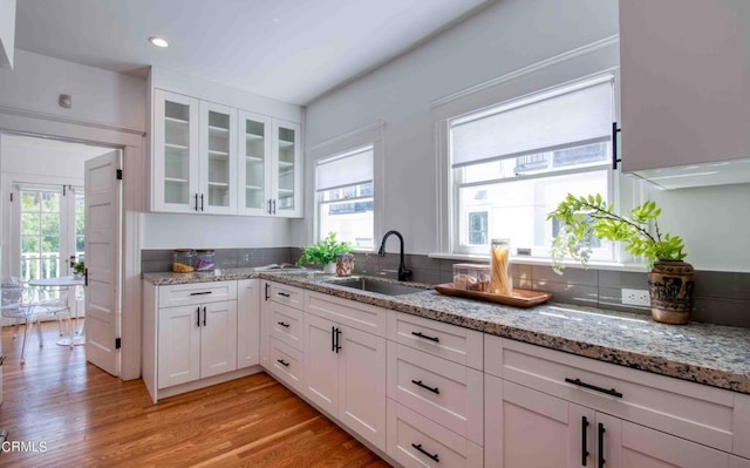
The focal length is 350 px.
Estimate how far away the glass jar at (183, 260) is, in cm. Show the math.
Edge pixels: (183, 248), (183, 273)
Physical size ≈ 22.3 cm
Size in pixels = 273 - 248 = 25 px
Distance = focal length * physical size / size in pixels = 350 * 22.3 / 25 = 312.2 cm
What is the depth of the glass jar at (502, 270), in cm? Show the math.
Edge pixels: (498, 238), (501, 295)
Physical size ≈ 30.0 cm
Size in pixels = sqrt((501 - 498)^2 + (295 - 238)^2) = 57 px
Distance = focal length * physical size / size in pixels = 350 * 30.0 / 57 = 184.2 cm
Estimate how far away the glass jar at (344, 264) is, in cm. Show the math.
Edge pixels: (345, 253), (344, 276)
Physical size ≈ 19.3 cm
Size in pixels = sqrt((345 - 344)^2 + (276 - 253)^2) = 23 px
Distance = focal length * physical size / size in pixels = 350 * 19.3 / 23 = 293.7 cm
